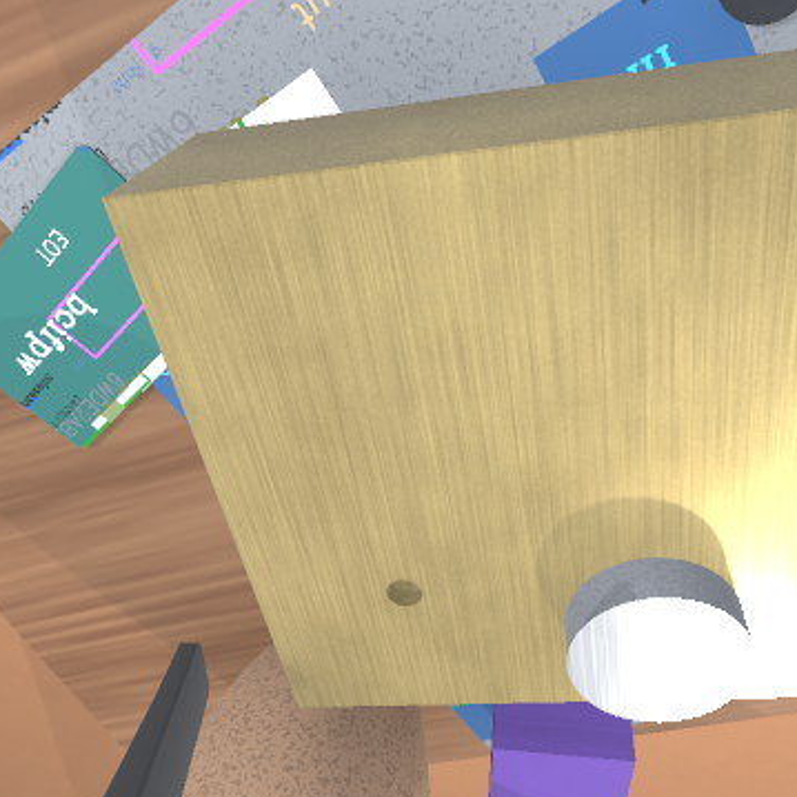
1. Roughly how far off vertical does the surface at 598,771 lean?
approximately 90 degrees
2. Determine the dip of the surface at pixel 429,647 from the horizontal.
approximately 0 degrees
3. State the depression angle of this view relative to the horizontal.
approximately 58 degrees
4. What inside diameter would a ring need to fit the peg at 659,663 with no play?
approximately 5 cm
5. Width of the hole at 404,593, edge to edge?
approximately 1 cm
